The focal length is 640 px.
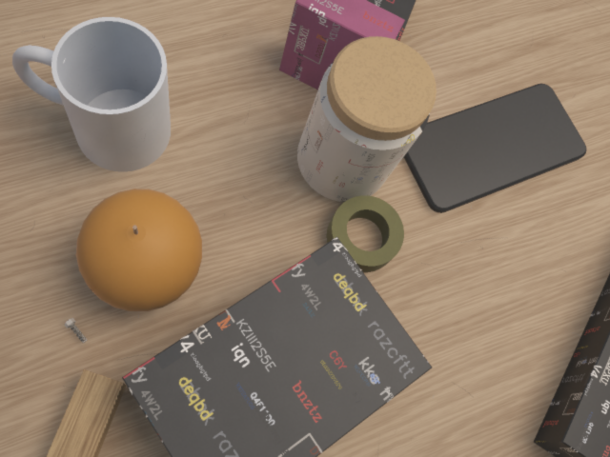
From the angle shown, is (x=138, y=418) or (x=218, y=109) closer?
(x=138, y=418)

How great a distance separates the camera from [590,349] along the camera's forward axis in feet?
1.517

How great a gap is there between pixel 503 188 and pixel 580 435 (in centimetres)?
19.0

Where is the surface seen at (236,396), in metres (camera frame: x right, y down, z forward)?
(-0.040, 0.098, 0.374)

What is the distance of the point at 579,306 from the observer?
498 millimetres

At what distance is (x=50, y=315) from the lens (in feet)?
1.409

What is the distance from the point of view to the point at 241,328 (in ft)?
1.269

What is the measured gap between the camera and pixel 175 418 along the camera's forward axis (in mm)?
364

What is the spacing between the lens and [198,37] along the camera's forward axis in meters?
0.517

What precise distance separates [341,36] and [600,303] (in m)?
0.279

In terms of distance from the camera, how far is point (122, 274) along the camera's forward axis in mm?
380

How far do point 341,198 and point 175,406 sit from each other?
19.6 cm

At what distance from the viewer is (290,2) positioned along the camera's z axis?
0.542 meters

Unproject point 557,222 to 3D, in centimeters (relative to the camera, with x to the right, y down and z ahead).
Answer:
(20.1, -0.5, 51.8)

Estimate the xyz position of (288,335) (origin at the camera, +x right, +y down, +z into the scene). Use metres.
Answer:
(-0.010, 0.065, 0.390)

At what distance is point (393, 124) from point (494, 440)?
236 millimetres

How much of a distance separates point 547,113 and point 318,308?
0.280 m

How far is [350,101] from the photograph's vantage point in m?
0.384

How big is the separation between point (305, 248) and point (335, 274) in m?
0.071
